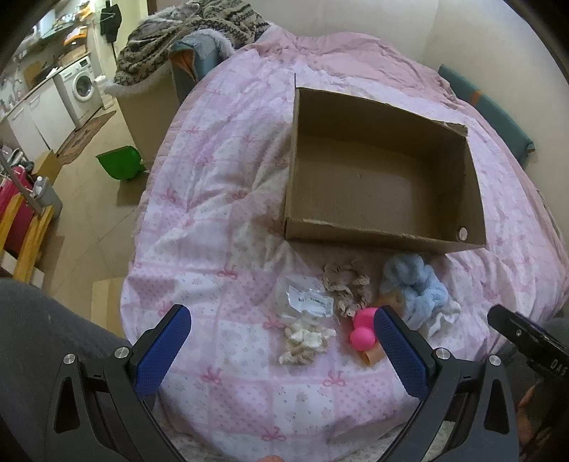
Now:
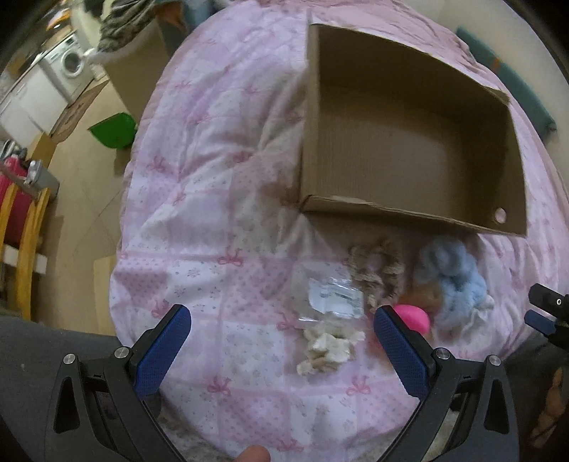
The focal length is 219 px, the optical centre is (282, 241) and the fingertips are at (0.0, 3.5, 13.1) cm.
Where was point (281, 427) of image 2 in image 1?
[265, 413]
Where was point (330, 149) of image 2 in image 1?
[309, 189]
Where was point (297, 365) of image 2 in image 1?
[279, 357]
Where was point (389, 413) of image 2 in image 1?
[364, 405]
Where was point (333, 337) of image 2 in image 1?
[308, 331]
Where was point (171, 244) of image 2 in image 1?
[179, 259]
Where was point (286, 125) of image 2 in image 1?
[275, 170]
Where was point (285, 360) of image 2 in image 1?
[269, 353]
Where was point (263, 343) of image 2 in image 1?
[251, 338]
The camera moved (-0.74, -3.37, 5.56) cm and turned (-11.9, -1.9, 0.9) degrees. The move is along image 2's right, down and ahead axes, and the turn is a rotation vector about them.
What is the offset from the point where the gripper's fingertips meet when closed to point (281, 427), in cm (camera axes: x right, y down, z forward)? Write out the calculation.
In image 1: (265, 413)
Lens distortion: too large to triangulate
Estimated depth ≈ 14.4 cm
Right of the camera ≈ 0.0 cm
Down from the camera ≈ 16.6 cm
Offset = (right, down, depth) - fingertips = (0.0, 16.6, 14.4) - (0.0, 3.5, 13.1) = (0.0, 13.1, 1.3) cm
Between the fingers? no
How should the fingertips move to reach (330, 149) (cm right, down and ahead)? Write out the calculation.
In image 1: (309, 189)
Lens distortion: too large to triangulate
Estimated depth ≈ 23.6 cm
Right of the camera ≈ 5.6 cm
Down from the camera ≈ -10.8 cm
Offset = (right, down, depth) - fingertips = (5.6, -10.8, 23.6) - (0.0, 3.5, 13.1) = (5.6, -14.3, 10.5) cm
Between the fingers? no
